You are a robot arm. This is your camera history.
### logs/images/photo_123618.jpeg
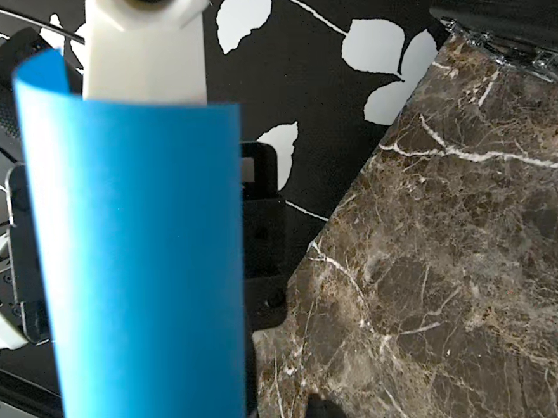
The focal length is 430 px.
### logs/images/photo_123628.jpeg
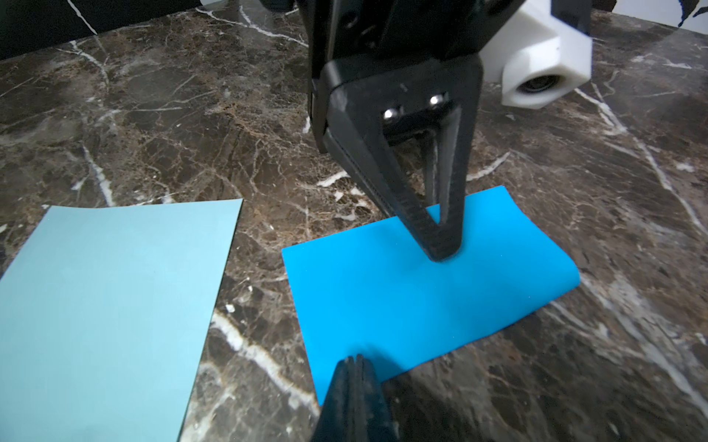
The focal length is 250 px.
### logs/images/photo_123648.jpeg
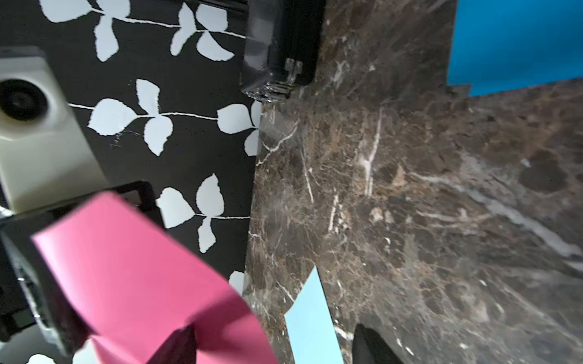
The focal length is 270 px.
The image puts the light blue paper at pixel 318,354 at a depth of 30 cm.
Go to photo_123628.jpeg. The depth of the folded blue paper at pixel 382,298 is 11 cm.
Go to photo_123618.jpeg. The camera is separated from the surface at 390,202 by 55 cm.
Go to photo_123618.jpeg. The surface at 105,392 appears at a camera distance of 6 cm.
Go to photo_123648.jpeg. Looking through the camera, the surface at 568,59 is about 12 cm away.
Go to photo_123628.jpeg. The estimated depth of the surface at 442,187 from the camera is 11 cm.
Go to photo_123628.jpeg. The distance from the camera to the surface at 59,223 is 15 cm.
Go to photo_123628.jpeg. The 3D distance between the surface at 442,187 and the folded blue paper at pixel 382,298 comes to 5 cm.
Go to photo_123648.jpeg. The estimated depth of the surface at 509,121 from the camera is 14 cm.
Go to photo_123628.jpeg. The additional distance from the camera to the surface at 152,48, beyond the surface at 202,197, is 14 cm.
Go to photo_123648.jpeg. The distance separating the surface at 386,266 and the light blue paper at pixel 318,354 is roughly 15 cm.
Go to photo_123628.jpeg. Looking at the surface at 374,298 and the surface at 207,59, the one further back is the surface at 207,59.
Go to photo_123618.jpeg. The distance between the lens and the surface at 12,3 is 51 cm.
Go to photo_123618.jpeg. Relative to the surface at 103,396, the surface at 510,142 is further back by 37 cm.
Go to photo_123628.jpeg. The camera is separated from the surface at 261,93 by 23 cm.
